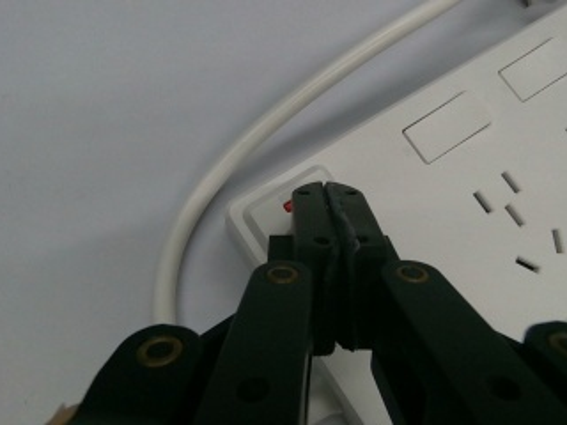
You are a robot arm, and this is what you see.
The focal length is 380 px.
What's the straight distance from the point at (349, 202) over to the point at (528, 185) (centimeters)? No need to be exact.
7 cm
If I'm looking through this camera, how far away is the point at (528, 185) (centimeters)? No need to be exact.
12 cm
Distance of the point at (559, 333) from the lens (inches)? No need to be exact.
2 in
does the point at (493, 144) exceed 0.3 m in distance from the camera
no
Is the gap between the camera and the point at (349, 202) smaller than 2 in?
no
